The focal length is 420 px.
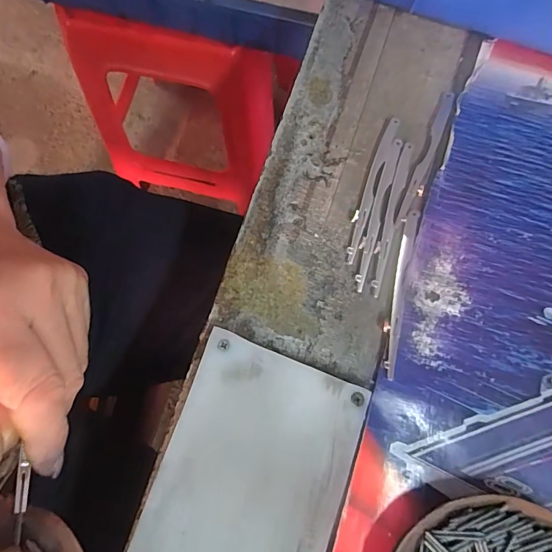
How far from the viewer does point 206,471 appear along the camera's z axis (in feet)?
0.730

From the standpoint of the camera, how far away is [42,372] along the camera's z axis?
0.151 m

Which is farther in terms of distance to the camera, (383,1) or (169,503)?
(383,1)

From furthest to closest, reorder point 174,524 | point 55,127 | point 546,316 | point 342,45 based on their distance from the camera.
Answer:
point 55,127, point 342,45, point 546,316, point 174,524

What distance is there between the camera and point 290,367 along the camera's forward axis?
0.236 metres

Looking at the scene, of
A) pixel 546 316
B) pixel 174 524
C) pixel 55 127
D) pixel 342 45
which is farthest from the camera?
pixel 55 127

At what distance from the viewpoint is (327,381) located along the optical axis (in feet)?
0.777

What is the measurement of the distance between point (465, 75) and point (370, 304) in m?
0.171

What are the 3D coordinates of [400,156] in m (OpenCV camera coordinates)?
(0.079, -0.078, 0.274)

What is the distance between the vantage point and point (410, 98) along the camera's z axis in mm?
286

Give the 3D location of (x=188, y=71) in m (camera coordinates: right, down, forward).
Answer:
(-0.116, -0.270, 0.526)

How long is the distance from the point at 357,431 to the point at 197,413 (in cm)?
8.7

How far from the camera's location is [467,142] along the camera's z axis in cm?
28.1

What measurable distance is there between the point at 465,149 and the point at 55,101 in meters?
1.065

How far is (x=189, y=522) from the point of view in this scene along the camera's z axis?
217 mm

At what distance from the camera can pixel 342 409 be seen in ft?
0.768

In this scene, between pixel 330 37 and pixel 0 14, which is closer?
pixel 330 37

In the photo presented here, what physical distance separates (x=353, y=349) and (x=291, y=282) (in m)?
0.053

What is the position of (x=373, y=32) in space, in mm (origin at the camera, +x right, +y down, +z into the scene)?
(68, -174, 296)

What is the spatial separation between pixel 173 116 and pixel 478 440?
3.110 feet

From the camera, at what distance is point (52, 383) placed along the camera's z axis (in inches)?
5.99

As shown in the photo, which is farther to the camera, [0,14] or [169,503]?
[0,14]
